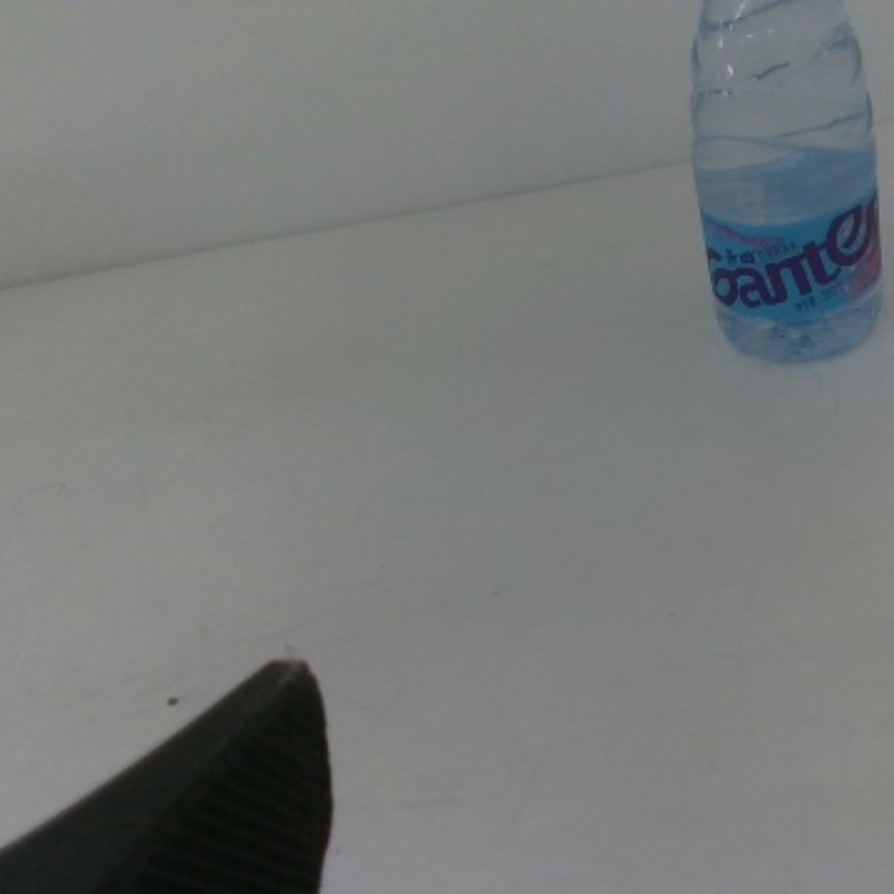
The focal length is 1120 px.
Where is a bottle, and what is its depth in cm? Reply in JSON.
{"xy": [783, 110], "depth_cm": 37.3}
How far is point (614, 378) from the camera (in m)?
0.449
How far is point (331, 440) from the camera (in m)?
0.448
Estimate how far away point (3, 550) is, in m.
0.427
